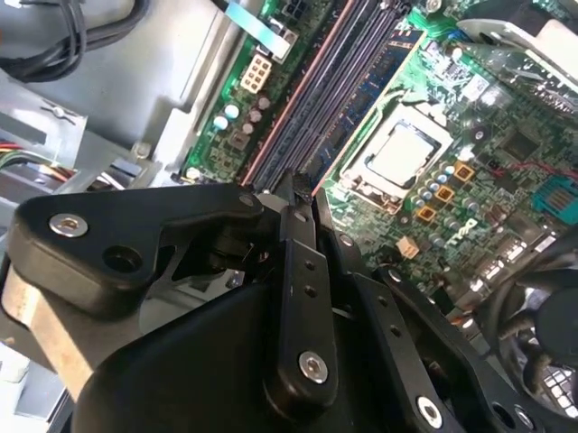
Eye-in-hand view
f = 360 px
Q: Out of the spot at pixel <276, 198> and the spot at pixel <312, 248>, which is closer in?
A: the spot at pixel <312, 248>
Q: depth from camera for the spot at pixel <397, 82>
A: 21.3 centimetres
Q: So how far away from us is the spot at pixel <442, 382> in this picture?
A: 9.0 centimetres
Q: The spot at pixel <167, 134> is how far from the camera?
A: 23.1 centimetres
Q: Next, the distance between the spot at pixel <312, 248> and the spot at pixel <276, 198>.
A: 3.2 centimetres
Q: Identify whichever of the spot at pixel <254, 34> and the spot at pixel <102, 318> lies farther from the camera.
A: the spot at pixel <254, 34>
